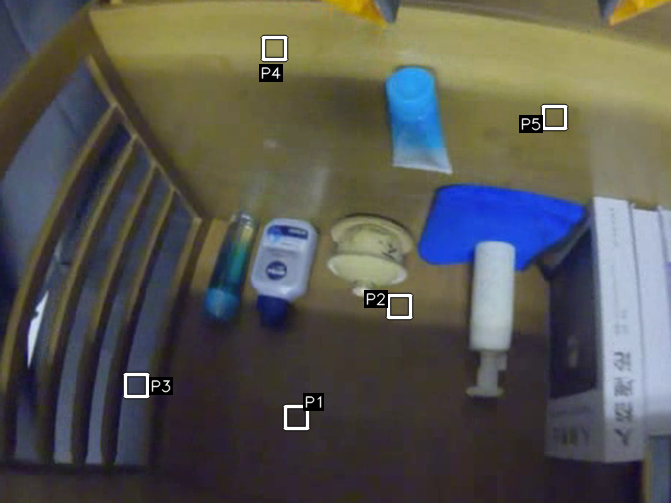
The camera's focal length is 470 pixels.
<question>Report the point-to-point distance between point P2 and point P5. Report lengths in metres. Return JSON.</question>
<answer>{"answer_m": 0.303}</answer>
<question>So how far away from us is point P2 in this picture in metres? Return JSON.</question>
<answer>{"answer_m": 0.523}</answer>
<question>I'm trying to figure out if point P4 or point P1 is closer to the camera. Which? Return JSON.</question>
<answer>{"answer": "point P4"}</answer>
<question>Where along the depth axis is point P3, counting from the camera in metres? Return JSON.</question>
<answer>{"answer_m": 0.460}</answer>
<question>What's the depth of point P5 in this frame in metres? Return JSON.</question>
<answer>{"answer_m": 0.290}</answer>
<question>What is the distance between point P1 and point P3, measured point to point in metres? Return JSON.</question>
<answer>{"answer_m": 0.179}</answer>
